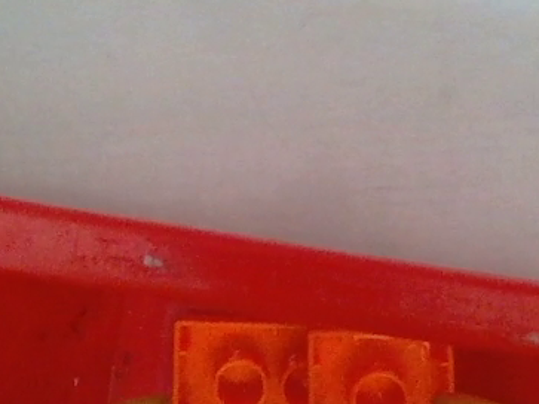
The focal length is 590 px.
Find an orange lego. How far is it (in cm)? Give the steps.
Pixel: (239, 397)
Opposite edges: (174, 389), (306, 389)
Size in the image = 306 - 174 = 132 px
Real size ~ 3.1 cm
Depth = focal length * real size / size in the image = 590 * 3.1 / 132 = 13.9 cm
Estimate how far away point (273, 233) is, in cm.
15.5
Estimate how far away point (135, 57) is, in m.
0.156
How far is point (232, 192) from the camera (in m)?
0.155
